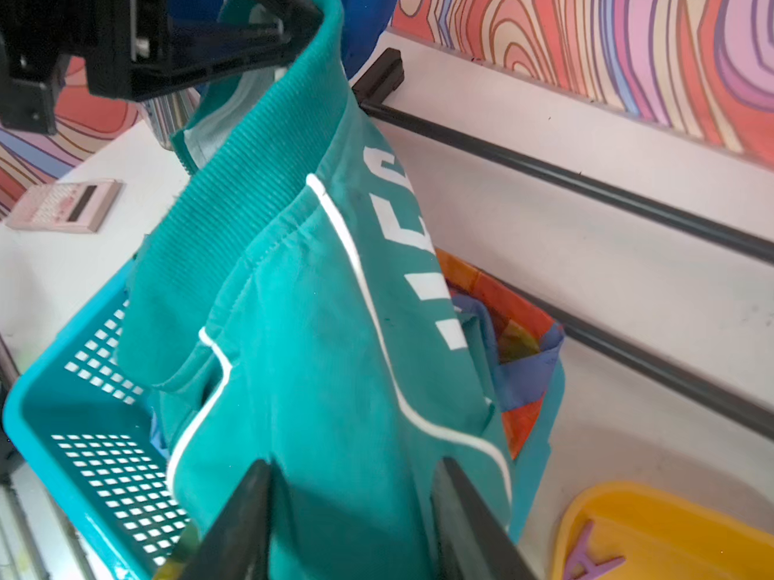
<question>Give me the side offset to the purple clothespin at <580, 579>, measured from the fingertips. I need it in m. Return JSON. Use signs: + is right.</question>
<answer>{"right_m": 0.164}</answer>
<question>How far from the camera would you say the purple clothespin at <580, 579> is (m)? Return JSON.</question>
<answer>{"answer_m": 0.282}</answer>
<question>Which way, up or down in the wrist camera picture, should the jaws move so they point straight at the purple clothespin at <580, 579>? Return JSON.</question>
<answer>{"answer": "down"}</answer>
